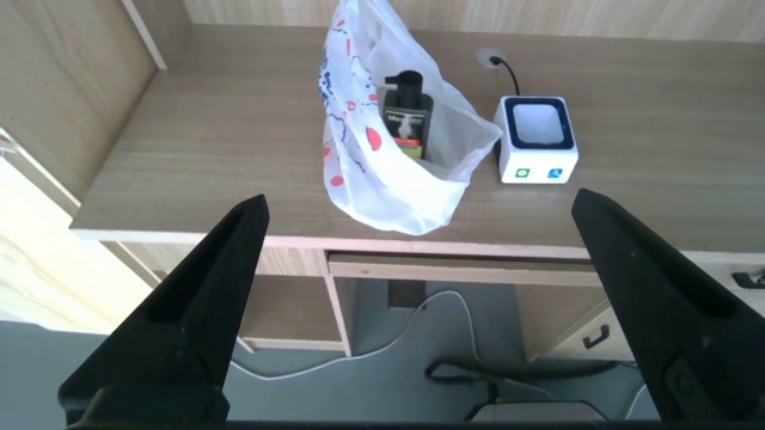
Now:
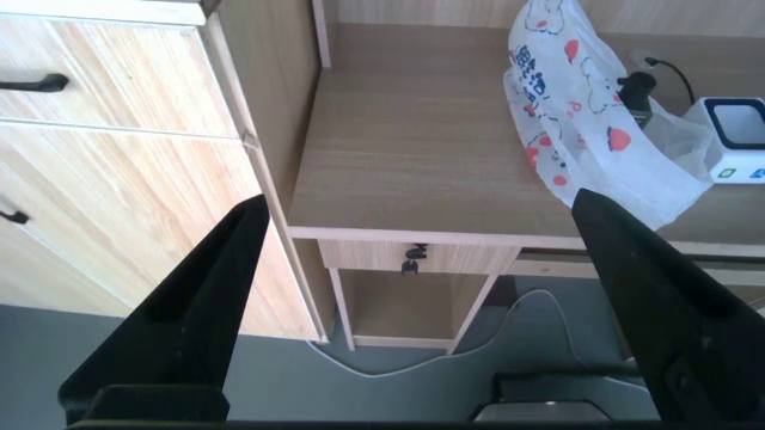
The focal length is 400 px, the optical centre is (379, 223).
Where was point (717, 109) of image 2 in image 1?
[517, 108]
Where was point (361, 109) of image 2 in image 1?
[184, 111]
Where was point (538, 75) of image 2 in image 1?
[327, 75]
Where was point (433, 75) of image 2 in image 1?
[269, 76]
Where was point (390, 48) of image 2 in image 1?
[235, 49]
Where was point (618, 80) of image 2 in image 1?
[386, 79]
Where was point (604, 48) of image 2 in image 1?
[417, 47]
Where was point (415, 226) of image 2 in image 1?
[194, 228]
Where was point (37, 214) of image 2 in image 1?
out of view
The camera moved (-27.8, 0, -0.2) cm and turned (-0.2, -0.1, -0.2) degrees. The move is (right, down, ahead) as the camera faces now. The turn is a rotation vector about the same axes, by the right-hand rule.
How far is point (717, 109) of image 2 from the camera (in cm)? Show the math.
Match in image 1: (517, 108)
Lens distortion: small
With the camera's turn undone = (517, 108) rotated by (0.2, 0.1, 0.2) degrees = (518, 107)
Parallax in x = 518 - 717 = -199 px
Pixels from centre = 518 - 379 = 139 px
Depth = (focal length × move right - pixels from centre × move ahead) / parallax = (400 × (-27.8) - 139 × (-0.2)) / (-199) = (-11120 - (-27.8)) / (-199) = -11092.2 / (-199) = 55.7 cm
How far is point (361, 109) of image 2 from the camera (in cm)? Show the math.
Match in image 1: (184, 111)
Lens distortion: small
With the camera's turn undone = (184, 111) rotated by (0.2, 0.1, 0.2) degrees = (185, 109)
Parallax in x = 185 - 361 = -176 px
Pixels from centre = 185 - 379 = -194 px
Depth = (focal length × move right - pixels from centre × move ahead) / parallax = (400 × (-27.8) - (-194) × (-0.2)) / (-176) = (-11120 - 38.8) / (-176) = -11158.8 / (-176) = 63.4 cm
